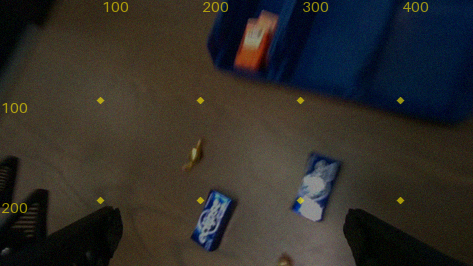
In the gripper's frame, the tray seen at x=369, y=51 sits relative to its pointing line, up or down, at 22 mm up.
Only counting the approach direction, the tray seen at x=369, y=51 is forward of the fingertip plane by 254 mm.
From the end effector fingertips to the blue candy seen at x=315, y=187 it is 209 mm.
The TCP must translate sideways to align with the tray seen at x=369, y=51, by 169 mm right.
